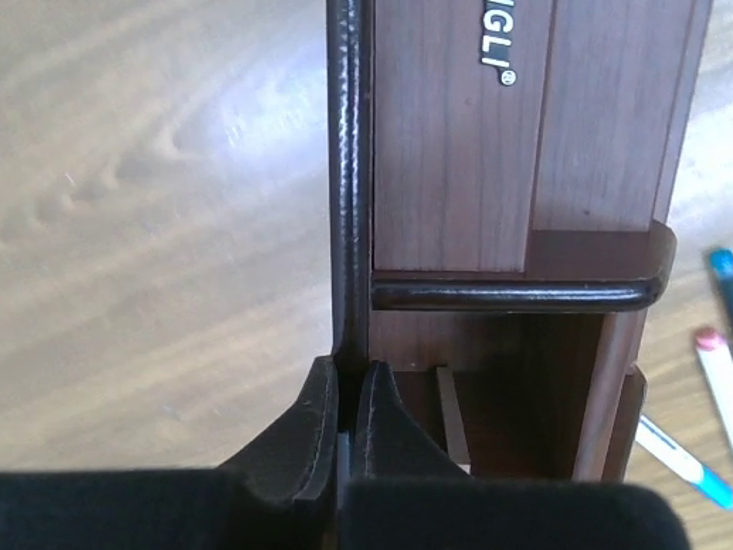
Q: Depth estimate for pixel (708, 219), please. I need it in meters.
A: 0.256
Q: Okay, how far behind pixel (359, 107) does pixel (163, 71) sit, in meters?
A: 0.148
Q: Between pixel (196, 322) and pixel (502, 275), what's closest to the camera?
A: pixel (502, 275)
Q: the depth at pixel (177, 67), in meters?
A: 0.257
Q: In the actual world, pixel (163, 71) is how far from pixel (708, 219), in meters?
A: 0.262
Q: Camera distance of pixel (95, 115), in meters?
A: 0.268
